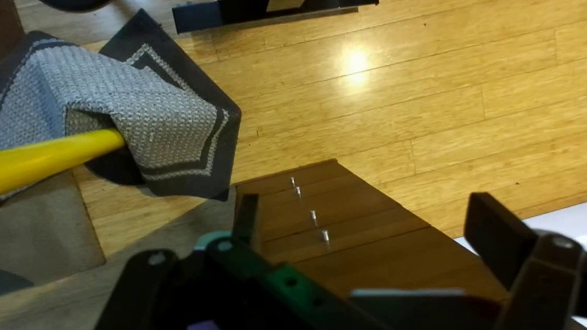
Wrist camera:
What's the camera's distance to the surface at (165,102) (cm)?
Answer:
109.6 cm
Of the surface at (203,171) and the surface at (323,201), which has the smaller depth?
Answer:
the surface at (323,201)
Let me check the distance from the surface at (165,102) to the surface at (203,171). I need it in cm.
Answer:
30.3 cm
